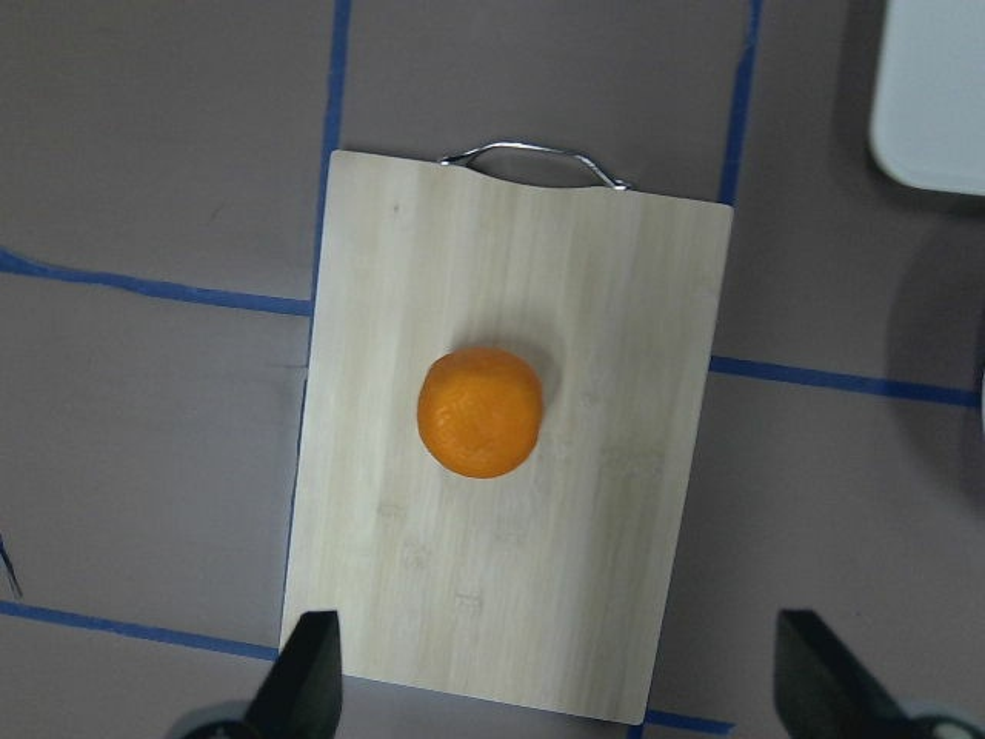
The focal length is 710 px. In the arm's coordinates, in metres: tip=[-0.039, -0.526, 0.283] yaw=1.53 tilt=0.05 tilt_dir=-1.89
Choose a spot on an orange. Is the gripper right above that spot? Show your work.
Orange: at (480, 404)
Going straight down, the gripper lands at: (542, 420)
Gap right in the image ~ -0.032 m
Gap up in the image ~ 0.021 m
Image right, in the arm's axes = (cos(yaw), sin(yaw)) = (cos(1.53), sin(1.53)) = (0.041, 0.999)
Image up, in the arm's axes = (-sin(yaw), cos(yaw)) = (-0.999, 0.041)
Move = gap right * image right + gap up * image up = -0.032 * (0.041, 0.999) + 0.021 * (-0.999, 0.041) = (-0.022, -0.031) m
Target = tip + move = (-0.039, -0.526) + (-0.022, -0.031) = (-0.061, -0.557) m
Distance to move = sqrt((-0.022)**2 + (-0.031)**2) = 0.038 m
Lined up (within 0.02 m)? 0.038 >= 0.02, so no
